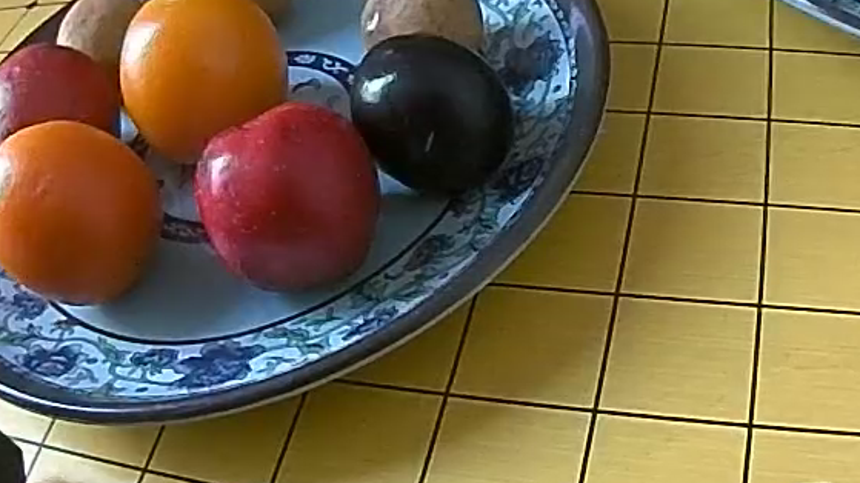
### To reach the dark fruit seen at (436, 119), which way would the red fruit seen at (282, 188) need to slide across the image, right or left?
Right

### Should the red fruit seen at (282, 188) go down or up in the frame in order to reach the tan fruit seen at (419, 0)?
Up

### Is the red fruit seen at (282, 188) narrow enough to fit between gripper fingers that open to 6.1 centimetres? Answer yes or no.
Yes

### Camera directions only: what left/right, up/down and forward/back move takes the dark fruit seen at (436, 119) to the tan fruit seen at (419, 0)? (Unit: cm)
Left 0.5 centimetres; up 2.6 centimetres; forward 2.1 centimetres

